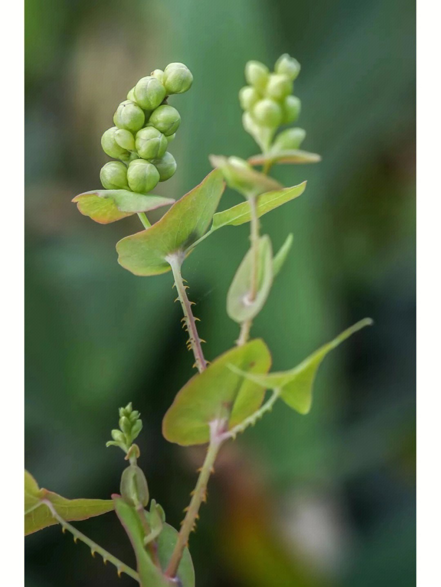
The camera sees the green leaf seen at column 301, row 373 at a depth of 128 mm.
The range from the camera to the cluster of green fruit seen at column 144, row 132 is 135 mm.
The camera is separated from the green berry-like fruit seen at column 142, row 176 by 137 mm.
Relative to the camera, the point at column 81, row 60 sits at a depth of 148 mm.
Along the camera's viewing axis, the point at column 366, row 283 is 139 mm out.
